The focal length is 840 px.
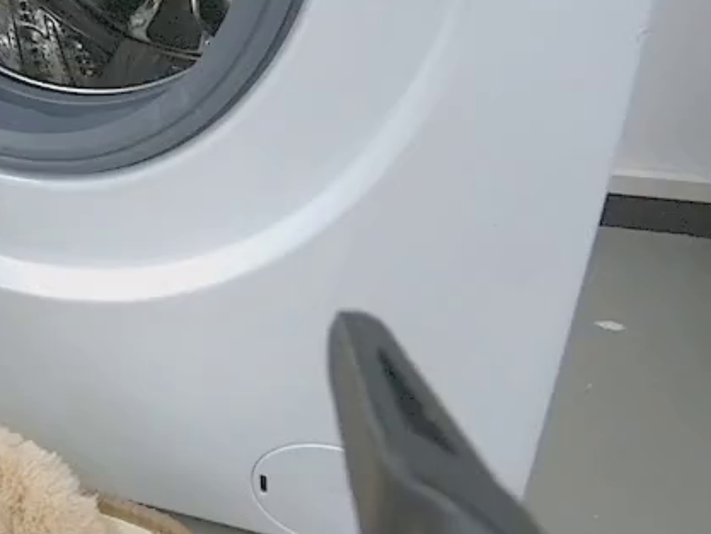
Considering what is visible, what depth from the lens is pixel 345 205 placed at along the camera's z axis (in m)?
0.432

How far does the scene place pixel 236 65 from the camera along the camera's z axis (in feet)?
1.359

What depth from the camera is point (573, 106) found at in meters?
0.384

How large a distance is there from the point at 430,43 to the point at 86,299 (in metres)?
0.252

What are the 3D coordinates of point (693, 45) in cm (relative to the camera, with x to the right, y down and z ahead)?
(30.1, -20.4, 86.7)

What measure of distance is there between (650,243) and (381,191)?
0.629m

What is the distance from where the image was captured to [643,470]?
73.4cm

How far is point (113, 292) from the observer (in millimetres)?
495

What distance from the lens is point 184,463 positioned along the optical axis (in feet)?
1.889

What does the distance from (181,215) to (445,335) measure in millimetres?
158

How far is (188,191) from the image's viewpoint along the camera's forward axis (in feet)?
1.513

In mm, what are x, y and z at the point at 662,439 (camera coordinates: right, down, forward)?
(245, 142, 763)

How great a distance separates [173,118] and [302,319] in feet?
0.440

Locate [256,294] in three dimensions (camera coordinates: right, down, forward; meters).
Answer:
(-0.056, 0.015, 0.474)

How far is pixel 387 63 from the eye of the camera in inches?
15.88

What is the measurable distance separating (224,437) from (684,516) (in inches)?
14.50

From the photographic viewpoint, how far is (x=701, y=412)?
2.588ft

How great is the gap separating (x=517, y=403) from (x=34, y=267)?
0.298 metres
